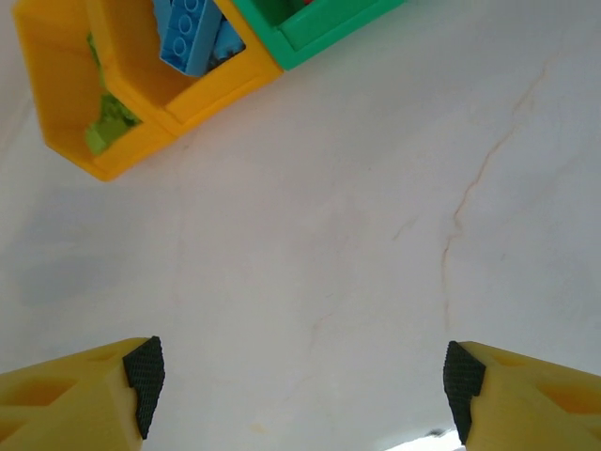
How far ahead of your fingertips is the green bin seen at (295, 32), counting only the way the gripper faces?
20.5cm.
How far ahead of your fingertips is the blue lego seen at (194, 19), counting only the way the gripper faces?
23.8cm.
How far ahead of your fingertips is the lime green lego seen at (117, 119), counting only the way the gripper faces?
29.7cm.
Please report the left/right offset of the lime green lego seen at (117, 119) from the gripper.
18.1cm left.
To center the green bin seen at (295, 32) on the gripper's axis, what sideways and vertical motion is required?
0.6cm left, 7.7cm up.
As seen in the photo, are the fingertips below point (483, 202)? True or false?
True.
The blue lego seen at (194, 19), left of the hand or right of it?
Left.
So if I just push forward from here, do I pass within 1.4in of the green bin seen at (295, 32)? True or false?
False.
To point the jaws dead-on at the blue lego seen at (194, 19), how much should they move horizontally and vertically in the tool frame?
8.0cm left, 8.7cm up.
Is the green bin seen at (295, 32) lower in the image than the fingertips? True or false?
False.
